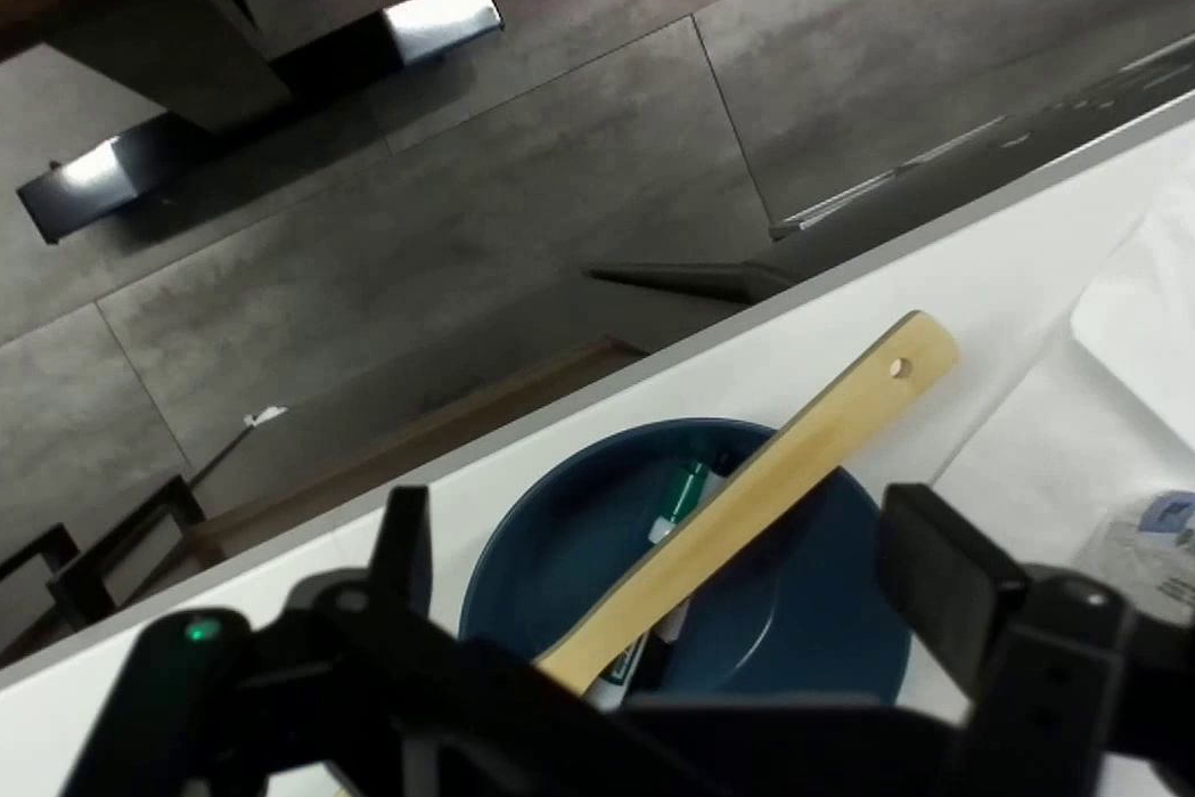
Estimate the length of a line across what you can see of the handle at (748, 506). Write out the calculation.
Real size ≈ 2.1 cm
Edge pixels: (729, 484), (766, 526)
Apparent size = √((766 - 729)² + (526 - 484)²) = 56 px
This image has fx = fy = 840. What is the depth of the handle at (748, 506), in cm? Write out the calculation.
Distance = focal length · real size / apparent size = 840 · 2.1 / 56 = 31.5 cm
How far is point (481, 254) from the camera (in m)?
1.17
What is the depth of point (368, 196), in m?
1.14
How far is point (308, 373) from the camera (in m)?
1.19
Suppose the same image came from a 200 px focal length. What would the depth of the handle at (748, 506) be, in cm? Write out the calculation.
Distance = focal length · real size / apparent size = 200 · 2.1 / 56 = 7.5 cm
